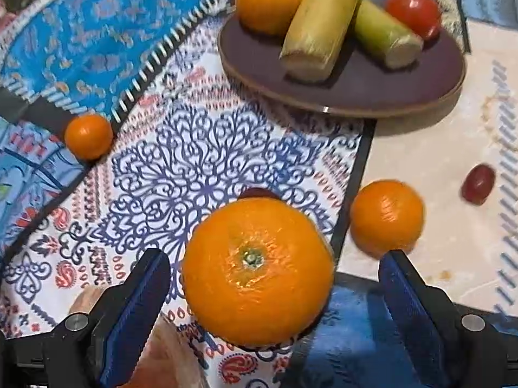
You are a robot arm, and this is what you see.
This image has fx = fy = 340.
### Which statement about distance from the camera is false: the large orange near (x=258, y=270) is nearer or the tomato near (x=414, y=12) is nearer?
The tomato is nearer

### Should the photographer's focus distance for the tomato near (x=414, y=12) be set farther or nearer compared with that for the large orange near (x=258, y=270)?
Farther

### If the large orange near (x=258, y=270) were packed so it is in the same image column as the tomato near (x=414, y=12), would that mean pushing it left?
No

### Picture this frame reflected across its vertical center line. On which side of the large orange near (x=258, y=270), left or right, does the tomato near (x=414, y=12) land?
Left

